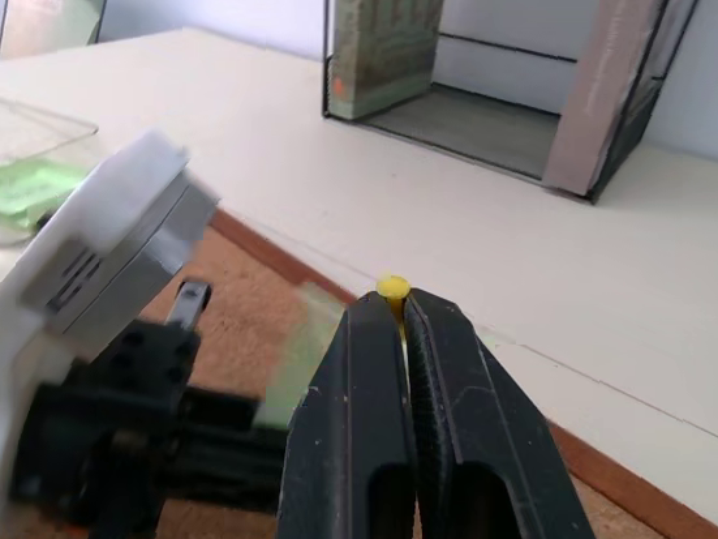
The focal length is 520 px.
[INFO] nearest to cam (the spot at pixel (77, 328)|the yellow pushpin near (392, 289)): The yellow pushpin near (392, 289).
[INFO] the spot at pixel (355, 38) vs the spot at pixel (646, 537) farther: The spot at pixel (355, 38).
[INFO] camera range to the spot at pixel (515, 392): 6.9 centimetres.
[INFO] depth to the spot at pixel (11, 283): 10.5 centimetres.
[INFO] the spot at pixel (451, 316) z-depth: 8.2 centimetres.
[INFO] Euclidean distance the spot at pixel (515, 392) to the yellow pushpin near (392, 289): 3.2 centimetres.
[INFO] distance from camera to the spot at pixel (618, 129): 39.4 centimetres.
[INFO] d(the spot at pixel (355, 38), the spot at pixel (618, 129)): 25.2 centimetres.
